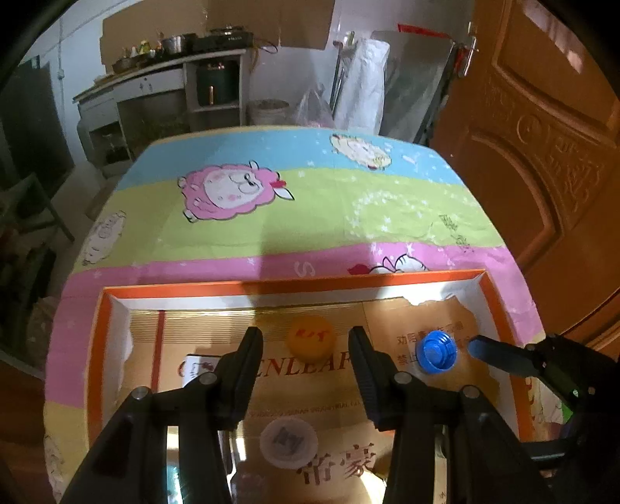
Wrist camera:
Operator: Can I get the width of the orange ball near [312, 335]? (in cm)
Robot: Approx. 3.1 cm.
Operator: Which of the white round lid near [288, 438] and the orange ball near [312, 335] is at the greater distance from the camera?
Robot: The orange ball.
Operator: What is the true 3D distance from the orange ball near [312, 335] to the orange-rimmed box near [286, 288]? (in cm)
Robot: Approx. 3.3 cm.
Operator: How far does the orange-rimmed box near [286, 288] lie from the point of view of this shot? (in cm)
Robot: Approx. 14.4 cm.
